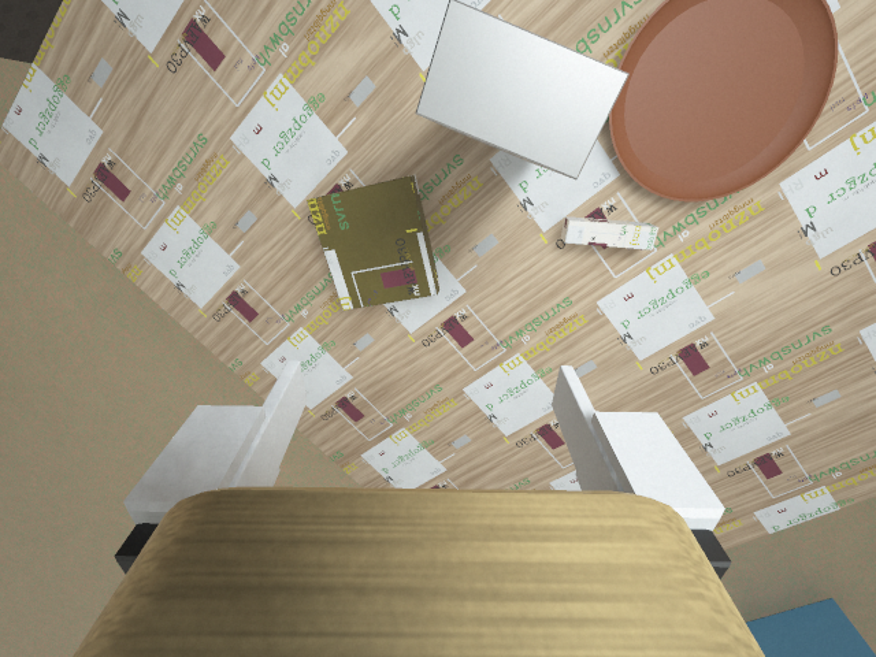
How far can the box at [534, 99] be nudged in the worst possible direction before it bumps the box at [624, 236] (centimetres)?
6.0
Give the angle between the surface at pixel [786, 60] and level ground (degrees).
0
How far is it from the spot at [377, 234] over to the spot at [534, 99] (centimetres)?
24.6
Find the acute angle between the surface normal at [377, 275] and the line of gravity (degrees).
0
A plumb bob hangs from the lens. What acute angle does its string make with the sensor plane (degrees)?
65
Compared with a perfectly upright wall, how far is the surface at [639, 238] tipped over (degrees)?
90
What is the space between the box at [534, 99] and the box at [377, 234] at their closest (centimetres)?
5.4
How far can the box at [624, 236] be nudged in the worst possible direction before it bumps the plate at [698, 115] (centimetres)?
2.5
